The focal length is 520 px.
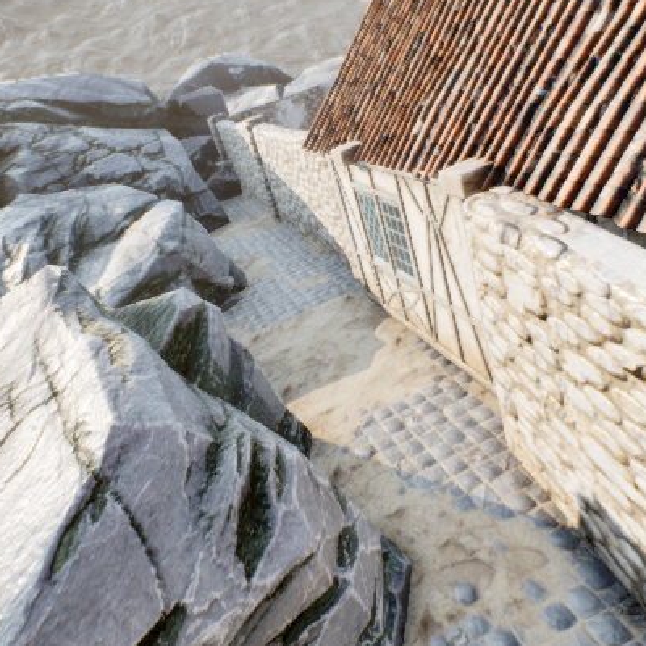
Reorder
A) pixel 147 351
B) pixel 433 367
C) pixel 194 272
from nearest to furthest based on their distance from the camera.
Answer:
pixel 147 351 → pixel 433 367 → pixel 194 272

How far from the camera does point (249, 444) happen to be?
3.73 metres

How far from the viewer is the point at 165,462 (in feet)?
11.1

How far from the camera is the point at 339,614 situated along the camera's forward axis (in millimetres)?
4050

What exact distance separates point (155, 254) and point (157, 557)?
25.3ft

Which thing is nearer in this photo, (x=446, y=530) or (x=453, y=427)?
(x=446, y=530)

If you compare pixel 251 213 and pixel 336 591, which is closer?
pixel 336 591

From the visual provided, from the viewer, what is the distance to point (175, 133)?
2095 cm

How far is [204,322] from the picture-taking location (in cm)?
601

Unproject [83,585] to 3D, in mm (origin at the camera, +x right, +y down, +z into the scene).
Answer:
(-1313, 1408, 2827)

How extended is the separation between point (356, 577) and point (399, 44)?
23.5 feet

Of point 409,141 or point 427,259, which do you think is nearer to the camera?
point 409,141

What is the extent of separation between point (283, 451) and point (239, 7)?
7908 cm

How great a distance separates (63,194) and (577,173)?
12.9 meters

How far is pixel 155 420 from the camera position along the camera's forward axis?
11.5ft

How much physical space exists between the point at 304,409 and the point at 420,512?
2.43 meters

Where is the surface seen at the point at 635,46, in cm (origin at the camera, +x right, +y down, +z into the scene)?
(244, -222, 425)

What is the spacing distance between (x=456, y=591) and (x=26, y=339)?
4.53 metres

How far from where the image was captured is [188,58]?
189 ft

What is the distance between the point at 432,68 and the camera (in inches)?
263

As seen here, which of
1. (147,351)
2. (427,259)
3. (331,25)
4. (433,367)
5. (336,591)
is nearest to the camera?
(336,591)

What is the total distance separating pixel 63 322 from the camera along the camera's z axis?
4467mm

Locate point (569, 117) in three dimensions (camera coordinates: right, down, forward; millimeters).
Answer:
(2075, -1788, 4584)
